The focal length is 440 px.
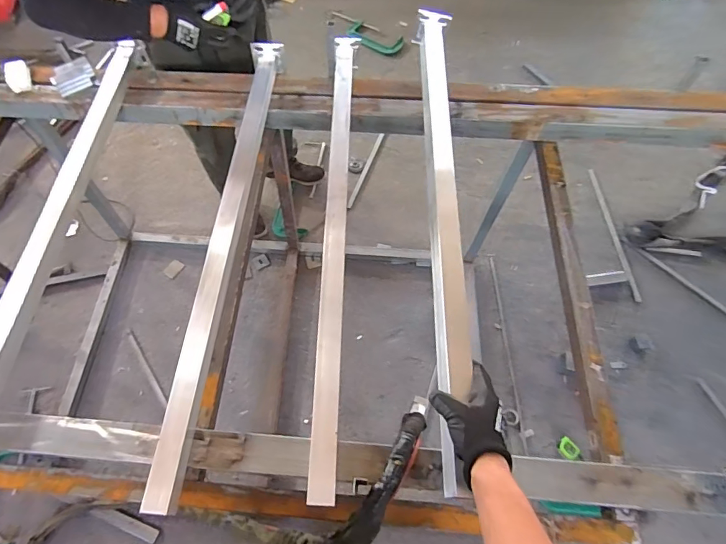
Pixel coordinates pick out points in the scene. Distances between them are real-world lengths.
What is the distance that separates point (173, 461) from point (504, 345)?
1296 millimetres

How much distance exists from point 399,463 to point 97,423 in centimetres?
49.3

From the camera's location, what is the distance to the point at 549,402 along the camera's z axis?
162.4 centimetres

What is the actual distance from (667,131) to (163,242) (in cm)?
168.8

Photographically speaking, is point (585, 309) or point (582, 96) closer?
point (585, 309)

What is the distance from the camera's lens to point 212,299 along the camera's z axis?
30.57 inches

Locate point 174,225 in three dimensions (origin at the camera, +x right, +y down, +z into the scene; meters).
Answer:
(-0.814, -0.199, 1.852)

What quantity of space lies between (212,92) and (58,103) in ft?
1.28

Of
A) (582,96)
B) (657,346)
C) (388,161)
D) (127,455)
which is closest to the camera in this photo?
(127,455)

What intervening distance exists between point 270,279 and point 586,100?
1.23 meters

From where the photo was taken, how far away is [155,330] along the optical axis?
5.390 feet

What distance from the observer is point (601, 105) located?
108.5 cm

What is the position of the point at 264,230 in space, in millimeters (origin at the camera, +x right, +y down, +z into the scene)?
(-419, -175, 1844)

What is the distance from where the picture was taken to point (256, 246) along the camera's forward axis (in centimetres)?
178.2

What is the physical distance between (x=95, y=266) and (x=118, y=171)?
497mm

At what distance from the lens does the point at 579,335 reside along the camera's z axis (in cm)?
89.3

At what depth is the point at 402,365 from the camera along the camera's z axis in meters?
1.67

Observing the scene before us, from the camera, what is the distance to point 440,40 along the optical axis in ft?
3.51

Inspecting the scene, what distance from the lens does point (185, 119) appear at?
109.3 centimetres

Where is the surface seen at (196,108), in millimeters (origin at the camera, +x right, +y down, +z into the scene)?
(-417, -409, 1078)

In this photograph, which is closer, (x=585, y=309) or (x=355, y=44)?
(x=585, y=309)

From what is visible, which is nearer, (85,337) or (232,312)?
(232,312)

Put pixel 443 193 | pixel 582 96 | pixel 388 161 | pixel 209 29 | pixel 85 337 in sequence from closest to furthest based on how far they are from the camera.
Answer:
pixel 443 193 < pixel 209 29 < pixel 582 96 < pixel 85 337 < pixel 388 161
